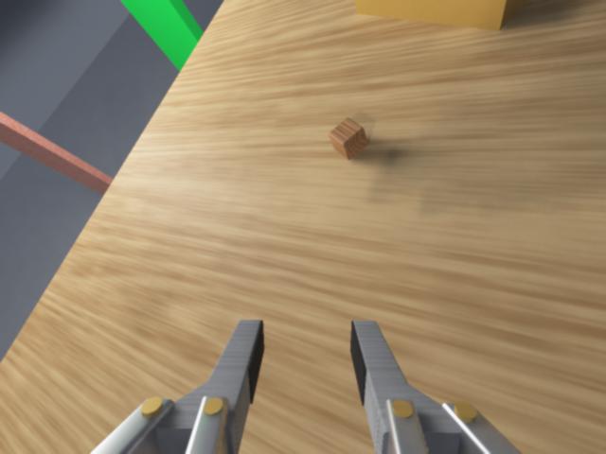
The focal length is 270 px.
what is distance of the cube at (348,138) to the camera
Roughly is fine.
Roughly 23 centimetres.
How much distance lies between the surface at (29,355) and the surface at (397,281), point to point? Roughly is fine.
Roughly 41 centimetres.
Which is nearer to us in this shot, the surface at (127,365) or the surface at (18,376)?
The surface at (127,365).
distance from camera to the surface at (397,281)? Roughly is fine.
Roughly 19 centimetres.
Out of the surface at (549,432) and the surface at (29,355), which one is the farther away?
The surface at (29,355).
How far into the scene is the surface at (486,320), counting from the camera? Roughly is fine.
Roughly 16 centimetres.
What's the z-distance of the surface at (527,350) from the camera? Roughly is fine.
Roughly 15 centimetres.
